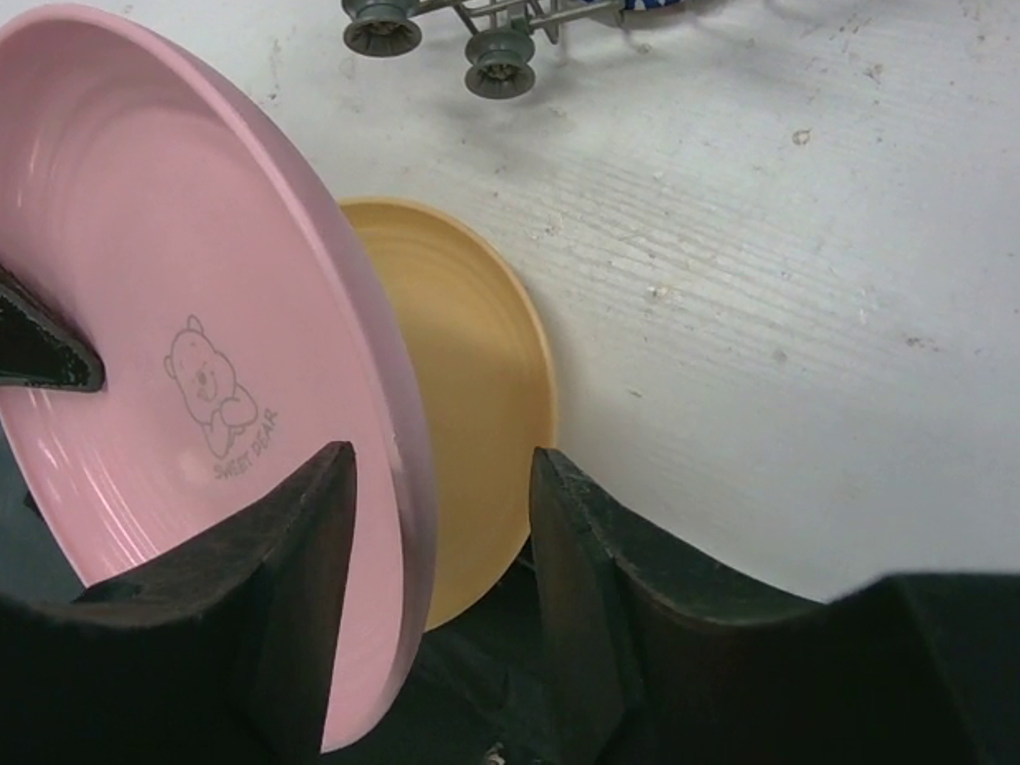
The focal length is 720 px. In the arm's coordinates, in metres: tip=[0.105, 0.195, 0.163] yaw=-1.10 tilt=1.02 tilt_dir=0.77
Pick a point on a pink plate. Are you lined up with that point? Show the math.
Pink plate: pixel (141, 195)
Spot straight below the gripper: (439, 455)
Offset right in the image ≈ -0.095 m
Offset up in the image ≈ 0.069 m
Image right, in the arm's axes = (cos(yaw), sin(yaw)) = (cos(-1.10), sin(-1.10)) = (0.454, -0.891)
Image up, in the arm's axes = (-sin(yaw), cos(yaw)) = (0.891, 0.454)
Move = offset right · image right + offset up · image up = -0.095 · (0.454, -0.891) + 0.069 · (0.891, 0.454) = (0.018, 0.116) m
New position = tip + move = (0.105, 0.195) + (0.018, 0.116) = (0.123, 0.311) m
Distance to move = √(0.018² + 0.116²) = 0.117 m
Lined up (within 0.02 m)? 0.117 ≥ 0.02, so no
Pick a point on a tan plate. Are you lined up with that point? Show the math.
Tan plate: pixel (471, 327)
Spot straight below the gripper: (439, 455)
Offset right in the image ≈ -0.060 m (measured in the arm's xy plane; from this camera angle, the point appears right of the landing spot)
Offset up in the image ≈ 0.048 m
Image right, in the arm's axes = (cos(yaw), sin(yaw)) = (cos(-1.10), sin(-1.10)) = (0.454, -0.891)
Image up, in the arm's axes = (-sin(yaw), cos(yaw)) = (0.891, 0.454)
Move = offset right · image right + offset up · image up = -0.060 · (0.454, -0.891) + 0.048 · (0.891, 0.454) = (0.016, 0.075) m
New position = tip + move = (0.105, 0.195) + (0.016, 0.075) = (0.121, 0.270) m
Distance to move = √(0.016² + 0.075²) = 0.077 m
Lined up (within 0.02 m)? 0.077 ≥ 0.02, so no
